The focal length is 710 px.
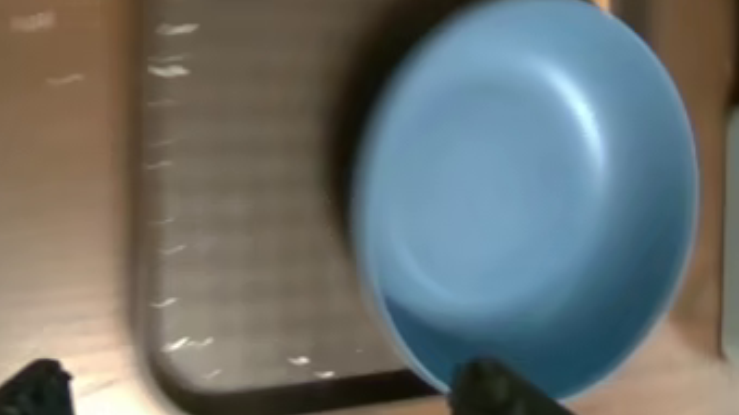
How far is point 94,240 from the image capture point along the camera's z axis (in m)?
0.30

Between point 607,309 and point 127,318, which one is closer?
point 127,318

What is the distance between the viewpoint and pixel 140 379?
324mm

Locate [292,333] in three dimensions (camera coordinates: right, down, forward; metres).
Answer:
(-0.039, 0.062, 0.355)

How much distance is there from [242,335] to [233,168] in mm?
82

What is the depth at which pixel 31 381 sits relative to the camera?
0.263ft

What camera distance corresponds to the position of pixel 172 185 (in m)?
0.32

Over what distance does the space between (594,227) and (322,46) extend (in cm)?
19.1

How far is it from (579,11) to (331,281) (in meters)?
0.18

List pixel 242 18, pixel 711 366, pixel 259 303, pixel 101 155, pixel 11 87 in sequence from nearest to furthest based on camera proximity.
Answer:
pixel 11 87 < pixel 101 155 < pixel 242 18 < pixel 259 303 < pixel 711 366

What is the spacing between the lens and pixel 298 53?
0.34 metres

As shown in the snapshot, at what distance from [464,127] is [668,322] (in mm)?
204

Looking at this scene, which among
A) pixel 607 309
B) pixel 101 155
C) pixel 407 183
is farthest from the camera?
pixel 607 309

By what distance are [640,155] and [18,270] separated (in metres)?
0.33

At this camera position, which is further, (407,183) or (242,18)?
(407,183)

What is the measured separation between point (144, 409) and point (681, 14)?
387 millimetres

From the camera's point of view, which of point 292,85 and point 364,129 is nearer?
point 292,85

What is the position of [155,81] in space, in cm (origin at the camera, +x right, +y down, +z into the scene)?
(-9.6, -5.6, 30.5)

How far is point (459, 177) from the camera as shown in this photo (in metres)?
0.39

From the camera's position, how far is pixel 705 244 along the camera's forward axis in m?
0.49

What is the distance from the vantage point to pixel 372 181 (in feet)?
1.15

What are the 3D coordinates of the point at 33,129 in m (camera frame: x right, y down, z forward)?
(-0.145, -0.033, 0.285)

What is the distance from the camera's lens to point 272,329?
0.35m
